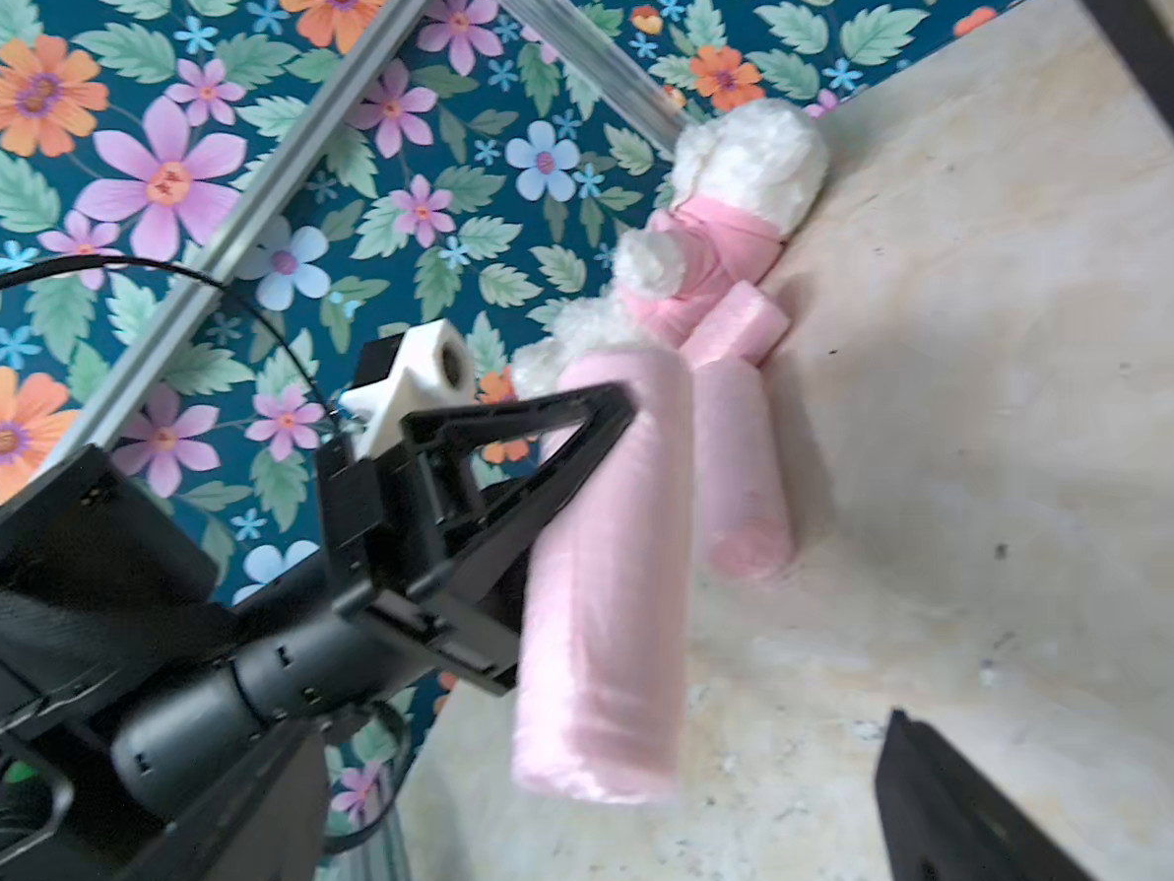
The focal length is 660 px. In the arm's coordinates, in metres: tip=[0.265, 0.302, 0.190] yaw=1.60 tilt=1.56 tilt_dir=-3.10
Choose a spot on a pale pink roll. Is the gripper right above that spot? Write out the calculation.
Pale pink roll: at (608, 578)
Spot straight below the gripper: below the picture
Gap right in the picture ≈ -0.029 m
Gap up in the picture ≈ 0.079 m
Picture right, in the arm's axes = (cos(yaw), sin(yaw)) = (cos(1.60), sin(1.60)) = (-0.029, 1.000)
Picture up, in the arm's axes = (-sin(yaw), cos(yaw)) = (-1.000, -0.029)
Move = gap right * picture right + gap up * picture up = -0.029 * (-0.029, 1.000) + 0.079 * (-1.000, -0.029) = (-0.078, -0.031) m
Target = tip + move = (0.265, 0.302) + (-0.078, -0.031) = (0.187, 0.271) m
Length of the move = sqrt((-0.078)^2 + (-0.031)^2) = 0.084 m
Lined up (within 0.02 m)? 0.084 >= 0.02, so no
